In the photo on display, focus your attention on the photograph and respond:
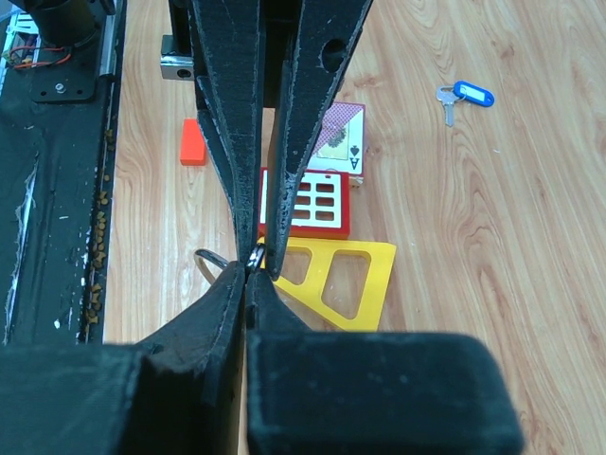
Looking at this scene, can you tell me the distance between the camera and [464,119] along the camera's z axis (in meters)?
0.470

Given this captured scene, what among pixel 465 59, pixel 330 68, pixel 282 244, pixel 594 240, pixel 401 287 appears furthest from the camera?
pixel 465 59

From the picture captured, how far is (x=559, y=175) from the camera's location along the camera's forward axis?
0.455 m

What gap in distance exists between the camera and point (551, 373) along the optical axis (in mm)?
377

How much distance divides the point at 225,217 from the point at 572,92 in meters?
0.427

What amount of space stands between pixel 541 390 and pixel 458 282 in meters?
0.111

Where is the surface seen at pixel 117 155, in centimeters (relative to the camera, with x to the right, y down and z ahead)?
(-19.7, -7.6, 41.2)

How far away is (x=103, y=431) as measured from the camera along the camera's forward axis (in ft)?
0.098

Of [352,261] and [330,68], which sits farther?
[352,261]

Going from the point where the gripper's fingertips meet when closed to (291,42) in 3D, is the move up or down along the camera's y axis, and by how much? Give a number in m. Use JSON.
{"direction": "up", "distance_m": 0.078}

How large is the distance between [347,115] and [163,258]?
23.9 cm

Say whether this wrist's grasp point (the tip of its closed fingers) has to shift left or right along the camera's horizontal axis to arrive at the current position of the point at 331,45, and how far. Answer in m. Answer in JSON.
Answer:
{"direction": "right", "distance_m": 0.029}

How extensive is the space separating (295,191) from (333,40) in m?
0.048

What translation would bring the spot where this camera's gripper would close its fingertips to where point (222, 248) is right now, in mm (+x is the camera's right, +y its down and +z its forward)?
(-58, 3, 239)

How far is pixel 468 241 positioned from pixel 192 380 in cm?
40.8

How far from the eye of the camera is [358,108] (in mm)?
437

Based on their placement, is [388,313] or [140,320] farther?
[388,313]

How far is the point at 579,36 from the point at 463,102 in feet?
0.636

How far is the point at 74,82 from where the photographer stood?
16.99 inches

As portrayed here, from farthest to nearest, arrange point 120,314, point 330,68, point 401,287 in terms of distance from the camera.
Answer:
point 401,287
point 120,314
point 330,68

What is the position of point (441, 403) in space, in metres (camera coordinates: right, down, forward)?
(0.010, 0.013, 0.032)

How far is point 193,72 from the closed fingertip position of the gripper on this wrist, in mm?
89

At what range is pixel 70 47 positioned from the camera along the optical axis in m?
0.444

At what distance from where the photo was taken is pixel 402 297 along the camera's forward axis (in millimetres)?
388

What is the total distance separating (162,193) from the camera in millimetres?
402

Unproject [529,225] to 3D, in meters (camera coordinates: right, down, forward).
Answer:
(0.226, -0.002, 0.430)

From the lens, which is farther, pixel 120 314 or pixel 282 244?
pixel 120 314
